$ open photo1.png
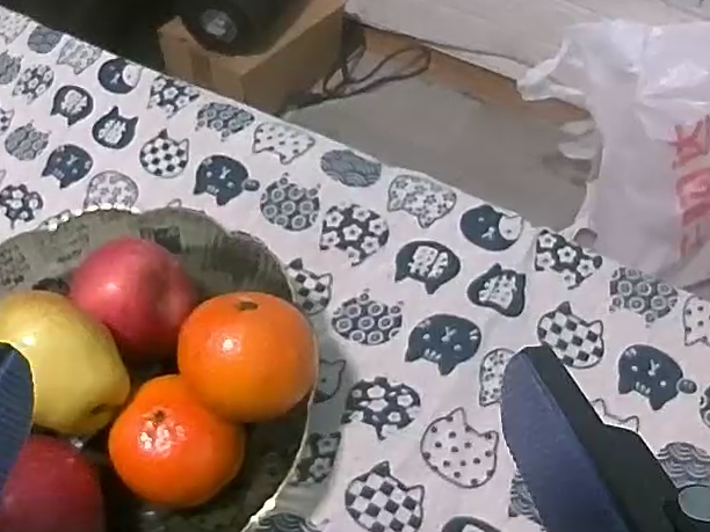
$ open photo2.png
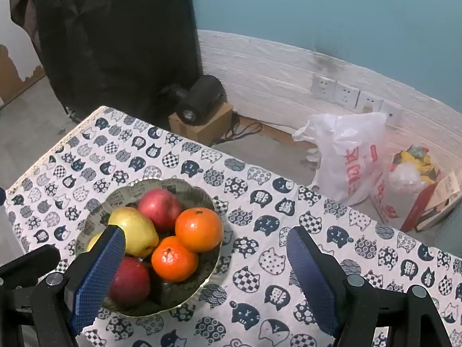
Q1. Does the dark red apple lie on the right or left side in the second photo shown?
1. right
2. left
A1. 2

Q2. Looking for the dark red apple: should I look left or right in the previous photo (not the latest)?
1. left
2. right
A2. 1

